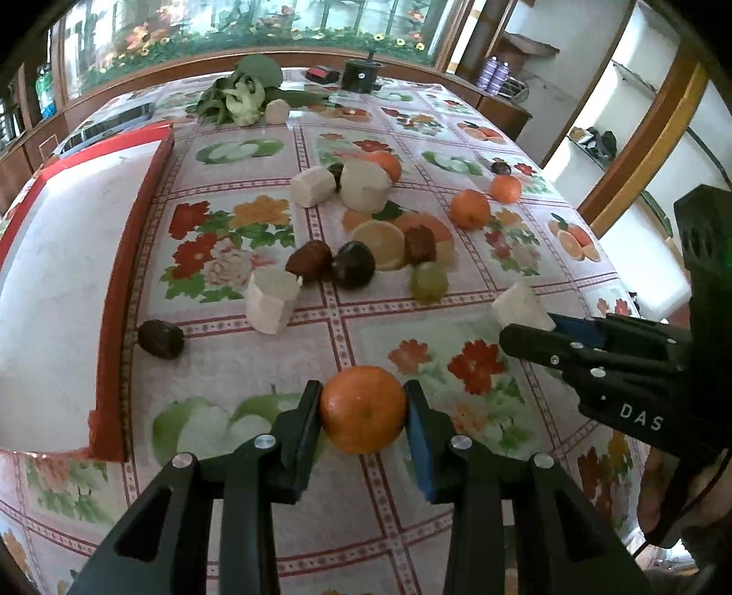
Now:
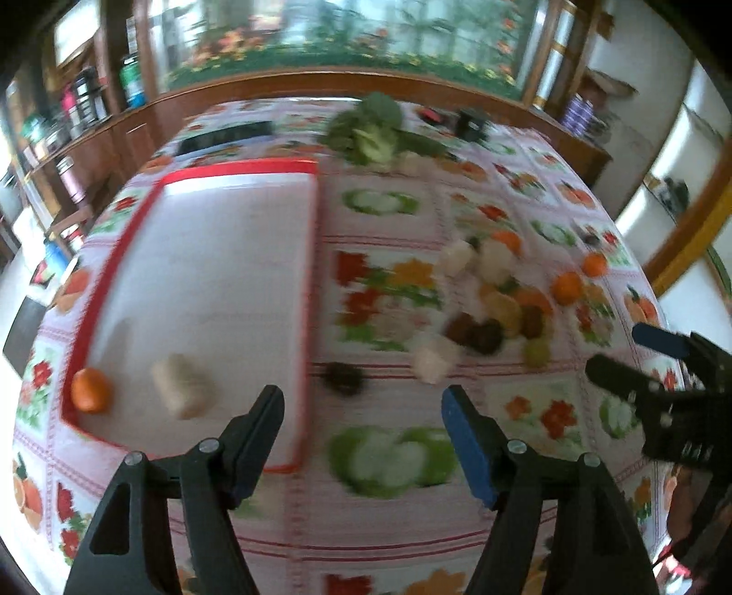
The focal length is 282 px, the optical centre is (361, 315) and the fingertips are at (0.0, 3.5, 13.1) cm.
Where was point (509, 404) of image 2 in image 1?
[396, 352]
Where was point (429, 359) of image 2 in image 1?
[257, 301]
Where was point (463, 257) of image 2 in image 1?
[312, 180]
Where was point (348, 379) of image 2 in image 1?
[156, 339]
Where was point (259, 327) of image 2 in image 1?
[92, 299]
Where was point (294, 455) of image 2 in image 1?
[95, 442]
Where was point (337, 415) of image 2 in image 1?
[158, 388]
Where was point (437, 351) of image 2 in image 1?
[268, 288]
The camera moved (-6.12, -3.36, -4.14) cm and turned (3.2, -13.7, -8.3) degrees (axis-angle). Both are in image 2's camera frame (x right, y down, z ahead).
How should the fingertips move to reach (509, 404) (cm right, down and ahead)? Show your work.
Same point in image 1: (396, 352)
Lens distortion: too large to triangulate
Depth by eye ≈ 18.3 cm
Right of the camera ≈ 11.1 cm
Down from the camera ≈ 6.7 cm
Offset = (right, down, depth) - fingertips = (11.1, 6.7, 18.3) - (0.0, 3.5, 13.1) = (11.1, 3.2, 5.2) cm
Would closing now pinch that exact spot? no
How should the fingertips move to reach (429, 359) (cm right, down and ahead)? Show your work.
Same point in image 1: (257, 301)
Lens distortion: small
Without the rotation = (257, 301) rotated by (-3.2, 13.7, 8.3) degrees = (330, 308)
Shift in x = 330 - 429 = -99 px
Pixels from centre = 330 - 361 = -31 px
Depth = (focal length * move right - pixels from centre * move ahead) / shift = (282 * (-6.12) - (-31) * (-4.14)) / (-99) = (-1725.84 - 128.34) / (-99) = -1854.18 / (-99) = 18.7 cm
Right of the camera ≈ 4.7 cm
Down from the camera ≈ 3.1 cm
Offset = (right, down, depth) - fingertips = (4.7, 3.1, 18.7) - (0.0, 3.5, 13.1) = (4.7, -0.4, 5.6) cm
Would closing now pinch that exact spot? no
